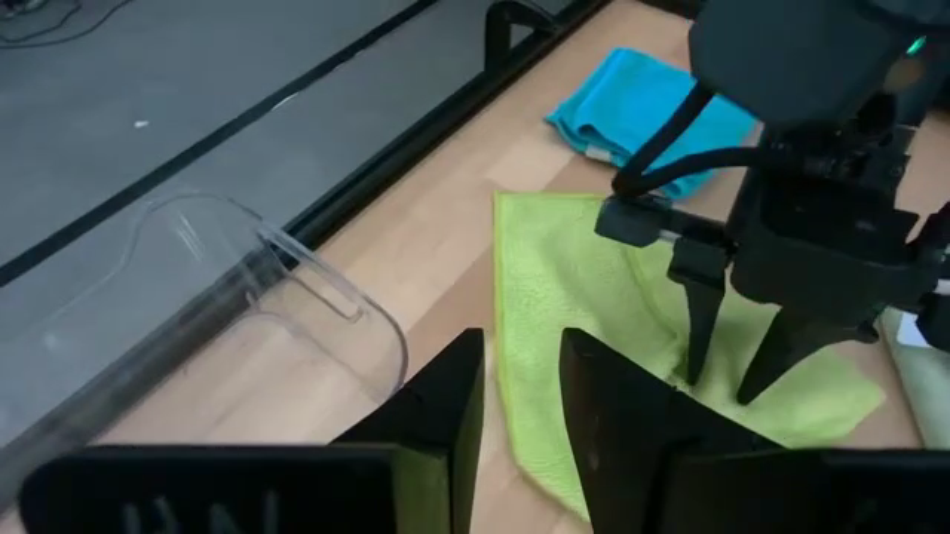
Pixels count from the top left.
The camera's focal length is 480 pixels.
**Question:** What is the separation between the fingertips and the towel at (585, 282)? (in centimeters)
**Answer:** around 24.7 cm

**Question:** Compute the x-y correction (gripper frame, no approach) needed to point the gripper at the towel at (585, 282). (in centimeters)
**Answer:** 6.6 cm right and 7.0 cm down

